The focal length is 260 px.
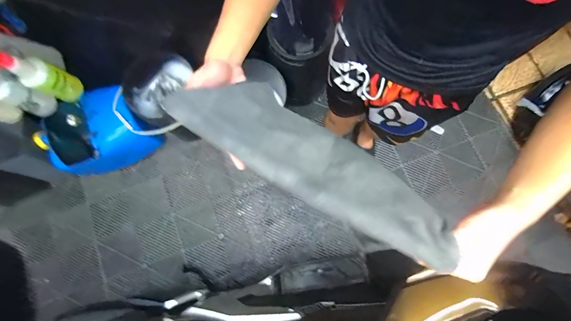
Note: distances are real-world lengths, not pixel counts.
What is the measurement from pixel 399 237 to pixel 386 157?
1187mm

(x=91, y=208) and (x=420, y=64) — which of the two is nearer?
(x=420, y=64)

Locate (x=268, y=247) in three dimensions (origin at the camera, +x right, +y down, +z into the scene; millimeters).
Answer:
(-85, 431, 1297)

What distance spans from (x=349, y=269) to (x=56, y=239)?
1433 millimetres

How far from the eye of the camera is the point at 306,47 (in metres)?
1.023

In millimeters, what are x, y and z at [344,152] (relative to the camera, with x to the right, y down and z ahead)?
(86, -11, 378)

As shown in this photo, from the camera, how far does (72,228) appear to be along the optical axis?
4.398 ft

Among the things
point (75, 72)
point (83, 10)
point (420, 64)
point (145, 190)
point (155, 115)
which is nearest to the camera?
point (420, 64)

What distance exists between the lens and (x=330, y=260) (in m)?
1.022

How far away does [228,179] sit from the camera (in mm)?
1382

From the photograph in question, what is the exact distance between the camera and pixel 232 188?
137.5 centimetres

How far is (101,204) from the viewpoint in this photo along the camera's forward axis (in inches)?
52.06

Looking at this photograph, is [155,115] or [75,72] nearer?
[75,72]

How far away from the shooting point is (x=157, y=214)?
1326 mm

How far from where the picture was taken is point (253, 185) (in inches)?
53.91

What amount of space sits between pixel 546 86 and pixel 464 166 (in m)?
0.596

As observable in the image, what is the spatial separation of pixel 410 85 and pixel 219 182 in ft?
3.495

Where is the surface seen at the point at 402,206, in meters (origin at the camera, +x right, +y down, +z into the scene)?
(0.147, 0.058, 0.327)

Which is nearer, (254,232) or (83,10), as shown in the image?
(83,10)

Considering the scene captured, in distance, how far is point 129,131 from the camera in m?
1.169

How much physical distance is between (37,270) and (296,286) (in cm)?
130.8

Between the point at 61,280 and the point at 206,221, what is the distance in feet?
2.613

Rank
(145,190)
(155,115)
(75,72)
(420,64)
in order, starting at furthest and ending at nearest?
(145,190), (155,115), (75,72), (420,64)
